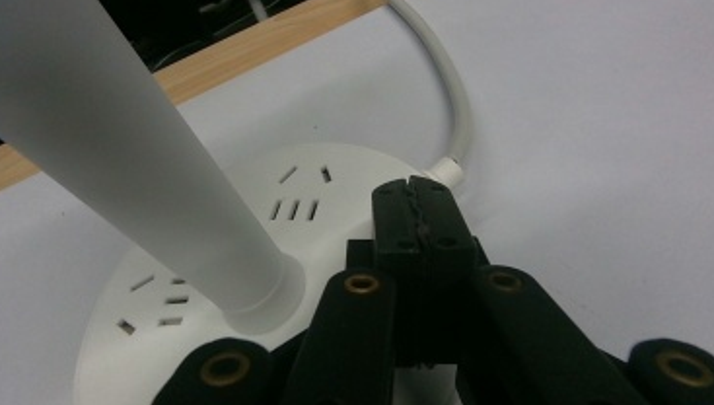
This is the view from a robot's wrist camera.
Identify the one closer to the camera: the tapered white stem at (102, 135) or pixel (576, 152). tapered white stem at (102, 135)
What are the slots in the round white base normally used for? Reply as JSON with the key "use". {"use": "plugging in electrical devices"}
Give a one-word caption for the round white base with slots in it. Socket
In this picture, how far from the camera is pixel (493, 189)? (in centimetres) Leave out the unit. 15.3
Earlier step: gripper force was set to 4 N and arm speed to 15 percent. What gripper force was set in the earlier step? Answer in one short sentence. The gripper force was set to 4 N.
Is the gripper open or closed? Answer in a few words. The gripper is closed.
